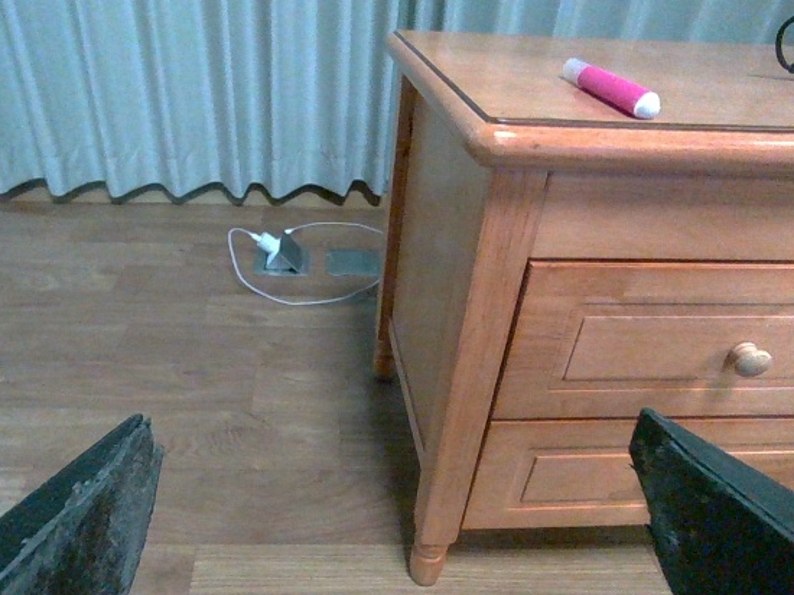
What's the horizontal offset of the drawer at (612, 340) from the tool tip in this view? 20.7 cm right.
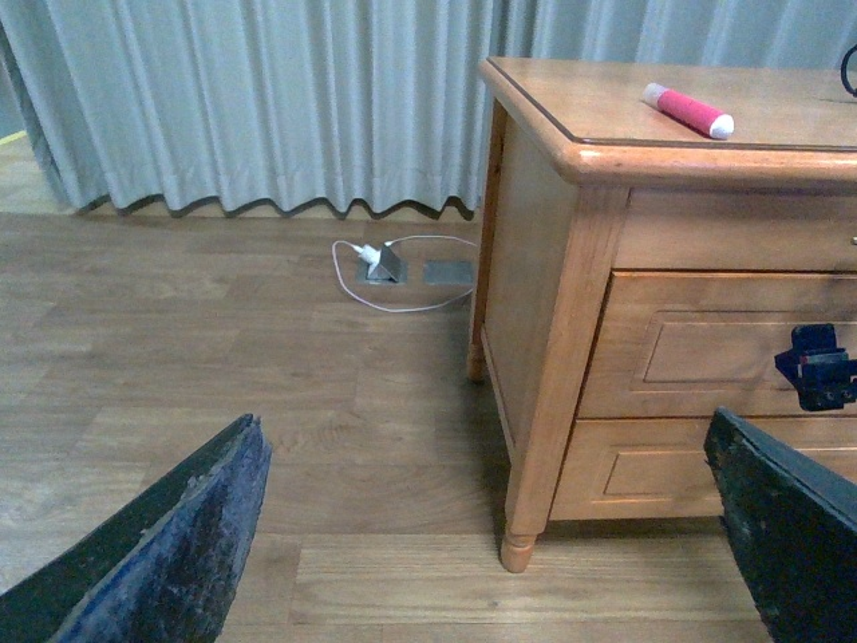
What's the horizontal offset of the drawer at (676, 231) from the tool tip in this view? 16.8 cm right.
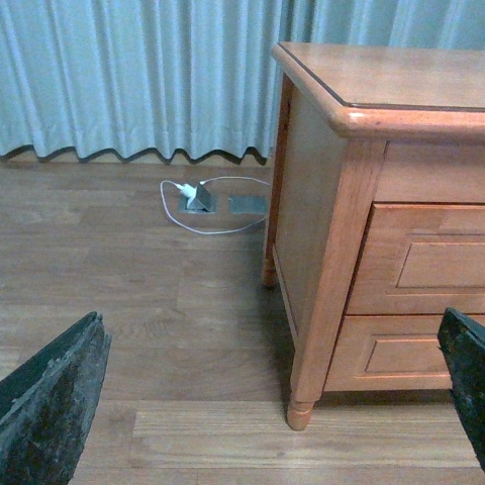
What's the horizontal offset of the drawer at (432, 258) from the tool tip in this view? 21.4 cm right.
